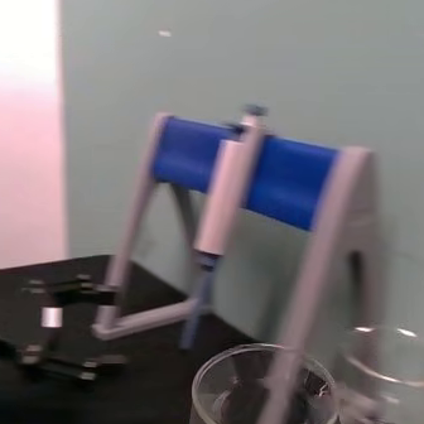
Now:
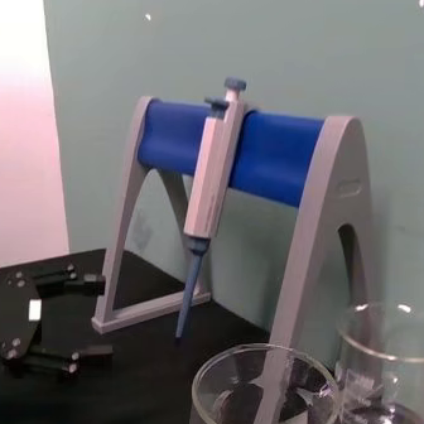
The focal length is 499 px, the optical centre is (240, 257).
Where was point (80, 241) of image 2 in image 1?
[79, 247]
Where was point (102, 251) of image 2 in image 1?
[102, 259]
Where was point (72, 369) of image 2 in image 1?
[86, 376]
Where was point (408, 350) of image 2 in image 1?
[408, 373]
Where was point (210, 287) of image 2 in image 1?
[210, 300]
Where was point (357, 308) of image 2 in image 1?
[361, 330]
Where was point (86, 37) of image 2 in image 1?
[101, 48]
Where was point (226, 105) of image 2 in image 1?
[246, 129]
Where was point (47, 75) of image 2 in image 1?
[58, 82]
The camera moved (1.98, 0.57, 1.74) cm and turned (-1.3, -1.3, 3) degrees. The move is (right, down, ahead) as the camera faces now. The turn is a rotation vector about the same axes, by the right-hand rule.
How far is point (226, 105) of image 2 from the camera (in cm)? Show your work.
In image 1: (246, 129)
Lens distortion: small
Without the rotation = (246, 129) rotated by (1.3, 1.3, -3) degrees = (250, 116)
Shift in x = 250 - 226 = 24 px
Pixels from centre = 250 - 240 = 10 px
Depth = (focal length * move right - pixels from centre * move ahead) / shift = (499 * 1.98 - 10 * 1.74) / 24 = (988.02 - 17.4) / 24 = 970.62 / 24 = 40.4 cm
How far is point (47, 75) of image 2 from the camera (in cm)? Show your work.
In image 1: (58, 82)
Lens distortion: small
Without the rotation = (58, 82) rotated by (1.3, 1.3, -3) degrees = (60, 80)
Shift in x = 60 - 47 = 13 px
Pixels from centre = 60 - 240 = -180 px
Depth = (focal length * move right - pixels from centre * move ahead) / shift = (499 * 1.98 - (-180) * 1.74) / 13 = (988.02 - (-313.2)) / 13 = 1301.22 / 13 = 100.1 cm
